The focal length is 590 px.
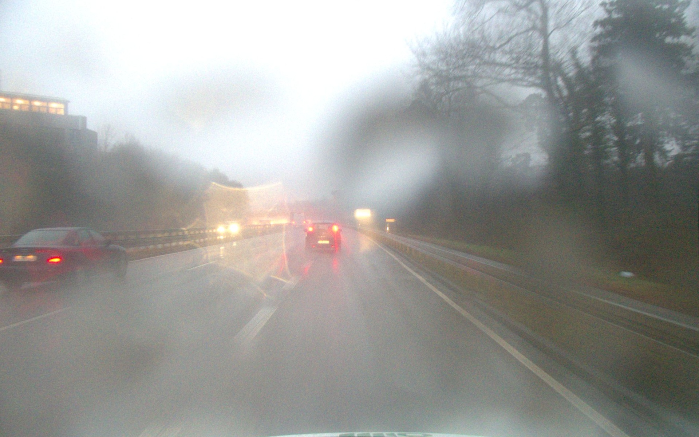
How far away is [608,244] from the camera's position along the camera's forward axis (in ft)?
68.6

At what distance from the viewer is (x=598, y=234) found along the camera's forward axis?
22.6 metres

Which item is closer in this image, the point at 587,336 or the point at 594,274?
the point at 587,336

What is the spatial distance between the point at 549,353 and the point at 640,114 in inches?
1329

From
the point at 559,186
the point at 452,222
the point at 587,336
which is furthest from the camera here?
the point at 452,222

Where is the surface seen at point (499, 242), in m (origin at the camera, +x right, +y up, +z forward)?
(8.44, -1.54, 34.38)

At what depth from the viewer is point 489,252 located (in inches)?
1151

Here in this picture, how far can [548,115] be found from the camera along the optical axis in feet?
105

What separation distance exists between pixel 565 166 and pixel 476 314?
2303 cm

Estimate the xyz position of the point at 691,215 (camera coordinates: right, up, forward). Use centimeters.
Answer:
(1011, -2, 1767)

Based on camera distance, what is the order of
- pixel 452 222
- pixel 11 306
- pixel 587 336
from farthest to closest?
pixel 452 222 > pixel 11 306 > pixel 587 336

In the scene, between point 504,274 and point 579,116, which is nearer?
point 504,274

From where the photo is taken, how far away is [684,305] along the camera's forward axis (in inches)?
458

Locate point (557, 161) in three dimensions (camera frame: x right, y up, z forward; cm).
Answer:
(1069, 272, 3111)

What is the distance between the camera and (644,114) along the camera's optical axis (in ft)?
119

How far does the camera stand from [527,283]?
1345 centimetres

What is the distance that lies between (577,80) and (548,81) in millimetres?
2502

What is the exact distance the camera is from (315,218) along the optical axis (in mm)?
26096

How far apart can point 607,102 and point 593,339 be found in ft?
91.5

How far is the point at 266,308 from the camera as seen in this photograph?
9.87m

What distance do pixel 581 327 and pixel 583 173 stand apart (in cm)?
2999

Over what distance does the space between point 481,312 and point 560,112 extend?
2399 cm
